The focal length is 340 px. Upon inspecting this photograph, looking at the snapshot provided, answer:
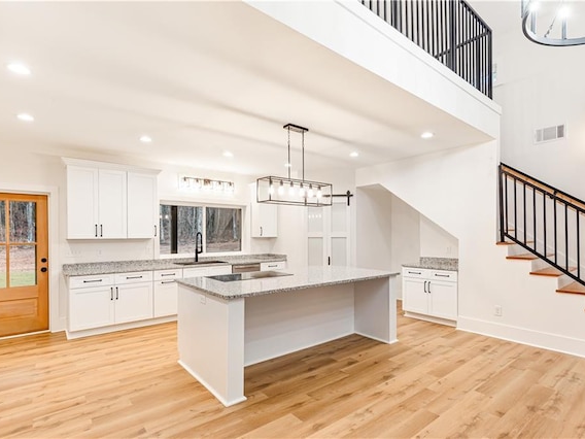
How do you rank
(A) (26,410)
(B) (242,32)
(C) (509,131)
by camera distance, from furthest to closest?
(C) (509,131) > (A) (26,410) > (B) (242,32)

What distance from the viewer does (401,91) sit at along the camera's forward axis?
2.80 meters

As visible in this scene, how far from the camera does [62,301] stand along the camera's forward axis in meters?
4.82

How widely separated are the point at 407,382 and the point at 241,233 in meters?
4.54

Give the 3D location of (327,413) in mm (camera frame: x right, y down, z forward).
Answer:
(261, 1472, 2557)

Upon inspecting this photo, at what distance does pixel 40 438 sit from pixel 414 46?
4089 mm

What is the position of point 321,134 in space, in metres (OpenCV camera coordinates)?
(0.35, -1.03, 4.08)

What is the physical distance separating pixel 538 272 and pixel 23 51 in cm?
536

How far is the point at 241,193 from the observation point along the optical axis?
6.73 m

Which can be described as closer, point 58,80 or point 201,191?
point 58,80

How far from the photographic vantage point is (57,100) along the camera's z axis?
303 centimetres

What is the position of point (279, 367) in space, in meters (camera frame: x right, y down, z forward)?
(-0.13, 1.51, 3.44)

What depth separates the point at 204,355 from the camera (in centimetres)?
307

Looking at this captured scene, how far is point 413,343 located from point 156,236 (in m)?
4.14

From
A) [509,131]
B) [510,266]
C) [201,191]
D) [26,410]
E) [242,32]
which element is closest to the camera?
[242,32]

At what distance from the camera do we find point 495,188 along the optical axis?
14.5ft

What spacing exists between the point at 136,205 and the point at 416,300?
15.0ft

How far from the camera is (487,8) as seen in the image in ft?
16.0

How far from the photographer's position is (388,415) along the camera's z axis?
99.7 inches

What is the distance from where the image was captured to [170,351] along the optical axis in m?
3.92

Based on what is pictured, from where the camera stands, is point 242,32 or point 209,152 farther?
point 209,152

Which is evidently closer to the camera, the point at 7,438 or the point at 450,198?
the point at 7,438

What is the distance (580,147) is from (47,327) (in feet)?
25.0
